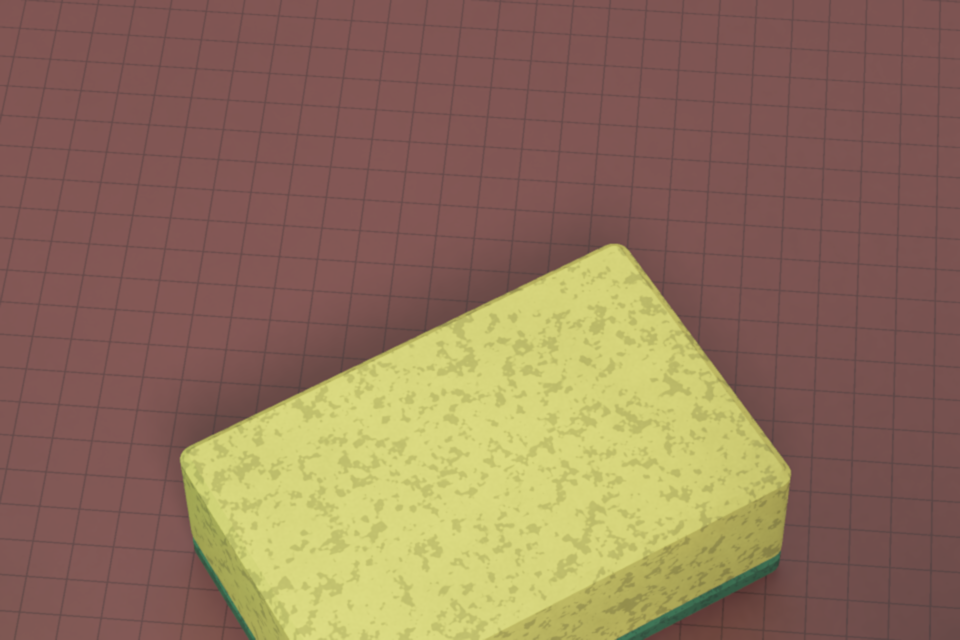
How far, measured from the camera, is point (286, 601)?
0.697m

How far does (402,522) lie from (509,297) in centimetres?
6.2

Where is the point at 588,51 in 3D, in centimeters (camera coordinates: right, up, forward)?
(2.7, 6.6, 82.9)

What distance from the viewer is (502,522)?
2.322 ft

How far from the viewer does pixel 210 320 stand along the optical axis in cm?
78.5

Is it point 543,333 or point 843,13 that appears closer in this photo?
point 543,333

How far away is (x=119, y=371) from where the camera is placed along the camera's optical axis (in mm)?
778

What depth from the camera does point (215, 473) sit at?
715 millimetres

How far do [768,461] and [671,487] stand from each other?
0.071ft

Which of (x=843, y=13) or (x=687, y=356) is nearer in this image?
(x=687, y=356)

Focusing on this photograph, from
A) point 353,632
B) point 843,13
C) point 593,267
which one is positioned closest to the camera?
point 353,632

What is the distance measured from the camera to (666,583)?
0.720 meters

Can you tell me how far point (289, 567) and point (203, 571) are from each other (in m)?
0.051

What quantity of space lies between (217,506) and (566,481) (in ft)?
0.243

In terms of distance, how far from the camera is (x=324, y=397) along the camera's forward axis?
0.726 meters

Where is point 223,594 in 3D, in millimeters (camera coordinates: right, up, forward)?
(-56, -60, 741)

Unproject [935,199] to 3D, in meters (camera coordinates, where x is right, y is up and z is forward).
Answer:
(0.109, 0.029, 0.803)

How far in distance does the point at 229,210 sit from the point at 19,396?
0.229 feet

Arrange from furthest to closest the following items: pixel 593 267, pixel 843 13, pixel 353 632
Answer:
pixel 843 13 → pixel 593 267 → pixel 353 632

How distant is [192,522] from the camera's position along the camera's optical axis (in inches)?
28.99

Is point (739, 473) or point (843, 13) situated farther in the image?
point (843, 13)

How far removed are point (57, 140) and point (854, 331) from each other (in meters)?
0.198

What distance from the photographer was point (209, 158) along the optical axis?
812mm
